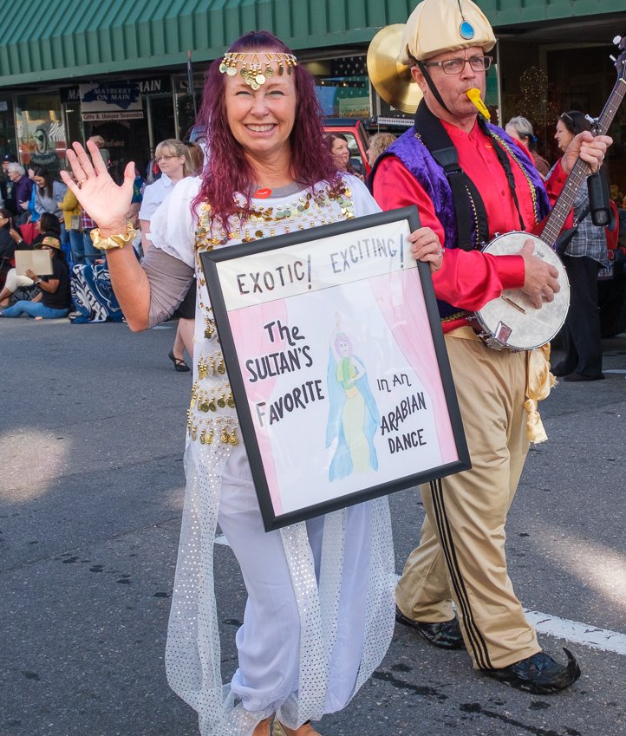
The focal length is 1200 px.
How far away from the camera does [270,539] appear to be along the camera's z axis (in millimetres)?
3073

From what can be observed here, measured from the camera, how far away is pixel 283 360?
295cm

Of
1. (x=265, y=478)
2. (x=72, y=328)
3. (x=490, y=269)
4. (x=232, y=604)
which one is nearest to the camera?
(x=265, y=478)

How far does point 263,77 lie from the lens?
3.05 metres

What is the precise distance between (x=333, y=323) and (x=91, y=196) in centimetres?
67

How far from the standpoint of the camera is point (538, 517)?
217 inches

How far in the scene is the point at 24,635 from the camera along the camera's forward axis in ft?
14.5

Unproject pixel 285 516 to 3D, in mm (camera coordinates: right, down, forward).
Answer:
(-66, 361, 2914)

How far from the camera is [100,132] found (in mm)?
20929

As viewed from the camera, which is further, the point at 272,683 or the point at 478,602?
the point at 478,602

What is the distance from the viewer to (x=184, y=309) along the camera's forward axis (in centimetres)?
810

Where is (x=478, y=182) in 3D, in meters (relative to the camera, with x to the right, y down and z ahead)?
(0.51, -0.57, 3.71)

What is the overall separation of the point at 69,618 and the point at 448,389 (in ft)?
6.65

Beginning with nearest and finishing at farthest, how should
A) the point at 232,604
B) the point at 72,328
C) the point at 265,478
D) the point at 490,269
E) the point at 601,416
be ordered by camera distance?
the point at 265,478
the point at 490,269
the point at 232,604
the point at 601,416
the point at 72,328

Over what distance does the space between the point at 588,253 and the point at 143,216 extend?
348 centimetres

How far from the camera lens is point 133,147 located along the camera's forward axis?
2082cm

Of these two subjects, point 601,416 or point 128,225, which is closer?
point 128,225

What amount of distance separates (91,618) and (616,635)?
1.93 metres

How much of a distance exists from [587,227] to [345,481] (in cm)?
624

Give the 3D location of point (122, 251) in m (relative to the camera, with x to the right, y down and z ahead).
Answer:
(-0.47, -0.28, 2.95)

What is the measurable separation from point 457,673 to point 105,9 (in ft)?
49.1

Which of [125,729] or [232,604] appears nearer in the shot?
[125,729]

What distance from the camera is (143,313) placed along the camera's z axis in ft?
10.1
